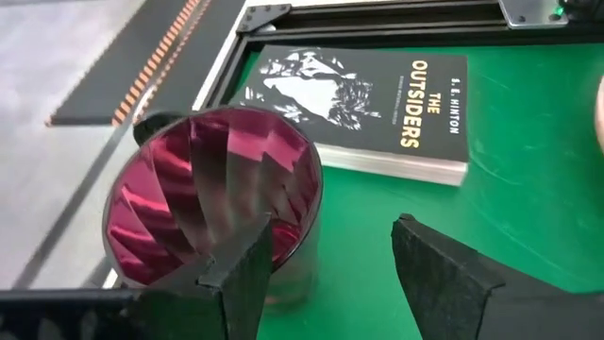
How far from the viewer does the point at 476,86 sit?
11.31 inches

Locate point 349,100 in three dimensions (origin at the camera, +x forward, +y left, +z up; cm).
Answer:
(27.4, -4.1, 6.5)

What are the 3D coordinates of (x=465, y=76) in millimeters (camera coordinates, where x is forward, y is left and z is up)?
(273, -145, 87)

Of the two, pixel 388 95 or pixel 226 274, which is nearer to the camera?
pixel 226 274

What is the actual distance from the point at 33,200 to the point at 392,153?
1854 millimetres

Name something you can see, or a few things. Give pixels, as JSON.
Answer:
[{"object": "dark red cup", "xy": [212, 204]}]

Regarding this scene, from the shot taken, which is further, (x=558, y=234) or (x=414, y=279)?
(x=558, y=234)

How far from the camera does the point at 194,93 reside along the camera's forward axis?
335 mm

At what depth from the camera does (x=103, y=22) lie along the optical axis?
2.46m

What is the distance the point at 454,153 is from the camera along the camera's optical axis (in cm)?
22.4

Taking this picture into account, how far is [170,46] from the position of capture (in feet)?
6.78

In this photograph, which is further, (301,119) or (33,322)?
(301,119)

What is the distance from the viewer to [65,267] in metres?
1.23

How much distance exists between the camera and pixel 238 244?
3.08 inches

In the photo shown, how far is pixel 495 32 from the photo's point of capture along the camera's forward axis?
12.01 inches

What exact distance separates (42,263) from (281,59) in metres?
1.50

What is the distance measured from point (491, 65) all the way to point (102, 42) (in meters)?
2.75

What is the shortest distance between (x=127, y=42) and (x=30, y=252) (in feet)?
5.18
